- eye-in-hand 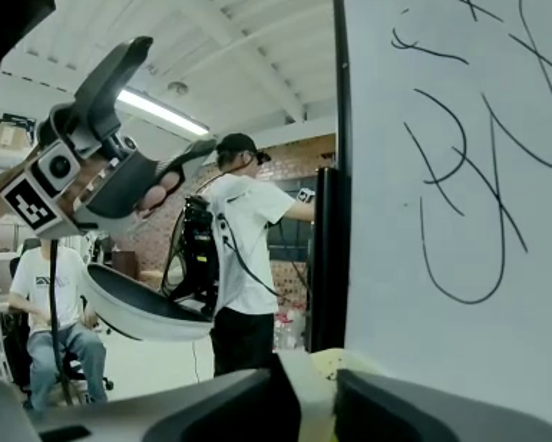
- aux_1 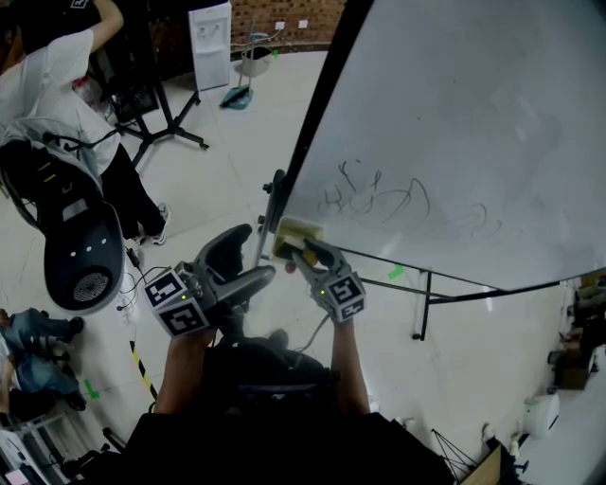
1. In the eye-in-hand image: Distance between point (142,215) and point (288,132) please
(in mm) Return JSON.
{"value_mm": 2928}
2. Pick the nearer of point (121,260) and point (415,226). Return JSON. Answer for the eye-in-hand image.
{"value": "point (415,226)"}
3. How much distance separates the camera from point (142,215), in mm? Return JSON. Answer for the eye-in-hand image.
{"value_mm": 181}
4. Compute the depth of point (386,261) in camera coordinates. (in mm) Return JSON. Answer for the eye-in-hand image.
{"value_mm": 136}
